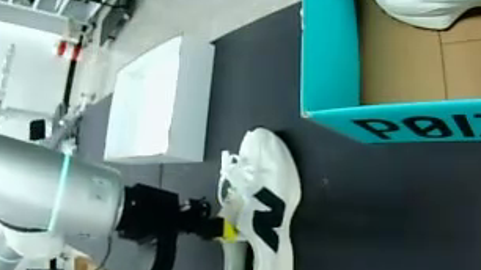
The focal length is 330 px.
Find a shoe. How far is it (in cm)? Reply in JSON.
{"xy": [261, 181], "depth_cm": 54.2}
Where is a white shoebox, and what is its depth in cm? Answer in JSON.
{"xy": [159, 105], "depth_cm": 92.6}
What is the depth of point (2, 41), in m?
3.723
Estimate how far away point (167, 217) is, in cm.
42.8
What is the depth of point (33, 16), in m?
3.947
